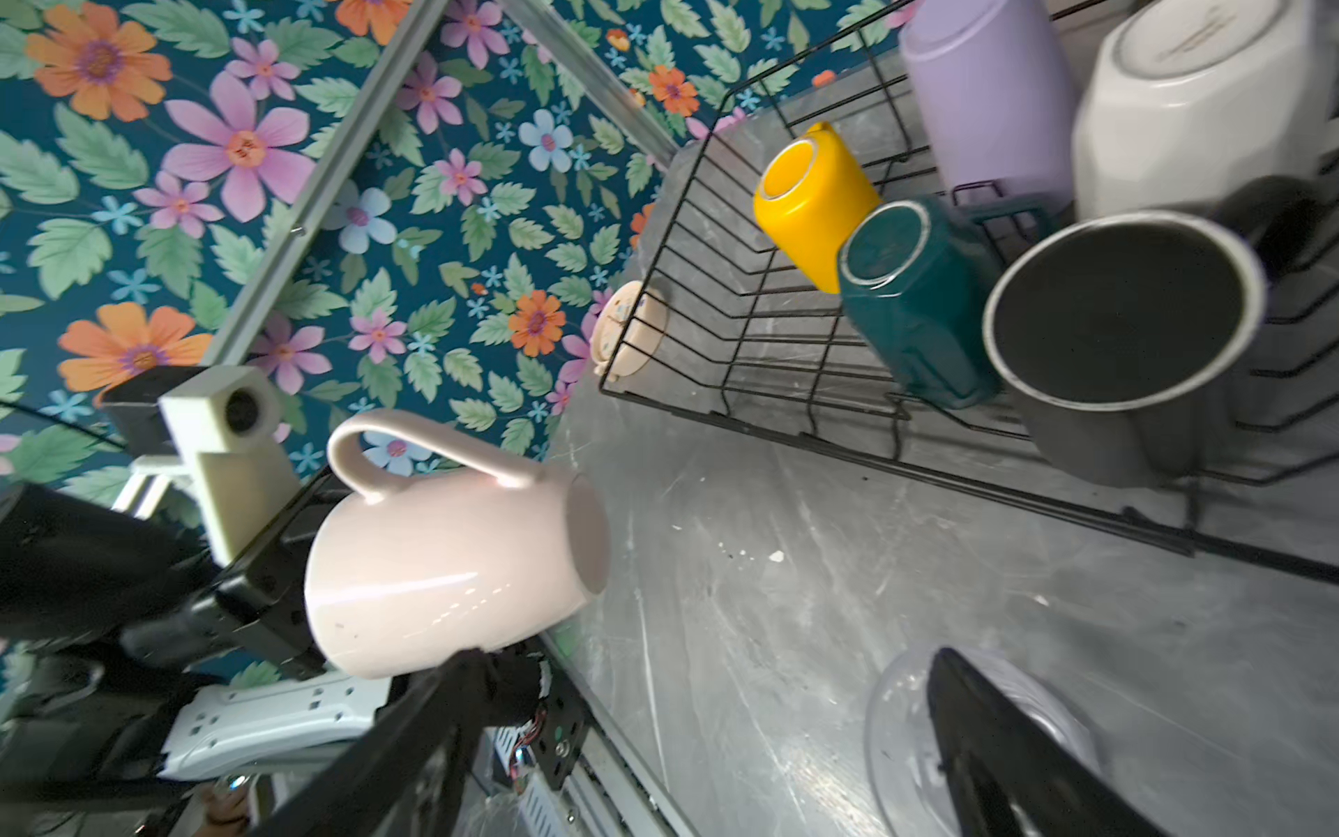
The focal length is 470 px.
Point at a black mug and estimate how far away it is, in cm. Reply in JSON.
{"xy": [1127, 309], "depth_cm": 17.5}
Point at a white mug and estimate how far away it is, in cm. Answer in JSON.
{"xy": [453, 562], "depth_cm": 18.1}
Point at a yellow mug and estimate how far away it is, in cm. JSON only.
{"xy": [816, 196], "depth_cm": 33.0}
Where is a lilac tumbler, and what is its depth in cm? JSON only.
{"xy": [987, 68], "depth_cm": 24.0}
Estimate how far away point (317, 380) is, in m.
0.62
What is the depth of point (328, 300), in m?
0.62
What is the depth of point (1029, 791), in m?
0.07
